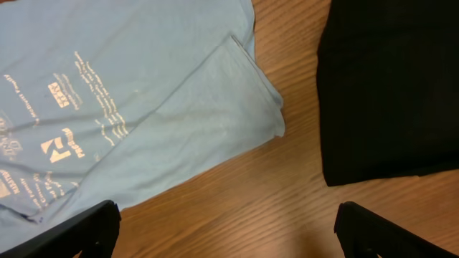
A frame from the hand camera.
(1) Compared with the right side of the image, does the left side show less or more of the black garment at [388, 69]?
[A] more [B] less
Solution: [B] less
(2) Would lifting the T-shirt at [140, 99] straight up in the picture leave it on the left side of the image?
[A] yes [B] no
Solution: [A] yes
